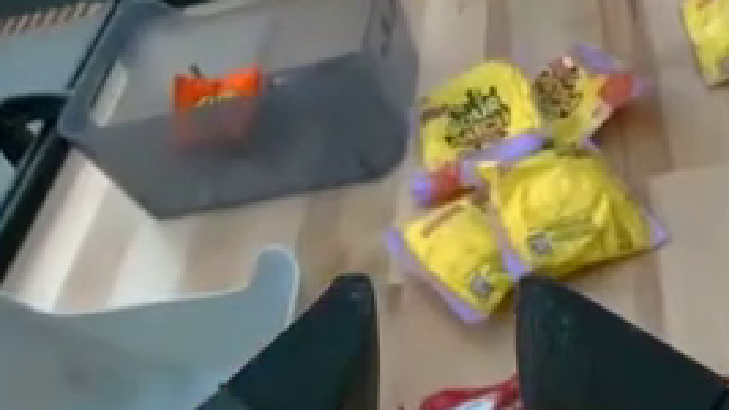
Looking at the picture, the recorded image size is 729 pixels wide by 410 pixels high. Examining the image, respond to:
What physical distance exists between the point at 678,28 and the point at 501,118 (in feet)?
0.387

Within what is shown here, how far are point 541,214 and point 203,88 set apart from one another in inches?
10.62

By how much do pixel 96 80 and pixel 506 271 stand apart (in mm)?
308

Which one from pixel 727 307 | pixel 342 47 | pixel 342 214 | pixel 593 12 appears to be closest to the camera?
pixel 727 307

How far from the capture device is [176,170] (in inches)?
20.16

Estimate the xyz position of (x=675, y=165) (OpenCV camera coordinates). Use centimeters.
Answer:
(15.0, -1.9, 42.7)

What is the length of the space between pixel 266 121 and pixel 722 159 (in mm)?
231

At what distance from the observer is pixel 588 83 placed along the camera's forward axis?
459 mm

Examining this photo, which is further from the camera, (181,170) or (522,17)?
(522,17)

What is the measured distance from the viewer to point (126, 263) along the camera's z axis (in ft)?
1.757

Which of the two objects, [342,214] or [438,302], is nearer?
[438,302]

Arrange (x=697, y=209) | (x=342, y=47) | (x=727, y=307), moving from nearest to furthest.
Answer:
(x=727, y=307) → (x=697, y=209) → (x=342, y=47)

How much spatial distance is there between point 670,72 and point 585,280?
14.1 cm

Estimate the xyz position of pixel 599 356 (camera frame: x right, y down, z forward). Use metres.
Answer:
(0.022, 0.014, 0.083)

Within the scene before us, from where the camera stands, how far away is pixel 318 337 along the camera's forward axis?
87 millimetres

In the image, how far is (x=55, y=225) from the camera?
59.2 centimetres

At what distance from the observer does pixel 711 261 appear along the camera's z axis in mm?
384

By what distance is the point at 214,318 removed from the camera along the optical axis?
41.4 cm

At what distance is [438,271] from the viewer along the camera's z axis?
416 millimetres

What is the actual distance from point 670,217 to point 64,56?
8.546 feet

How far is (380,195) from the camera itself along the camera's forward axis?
49.2 cm

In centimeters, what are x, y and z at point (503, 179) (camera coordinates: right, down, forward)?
(6.7, -1.3, 42.9)
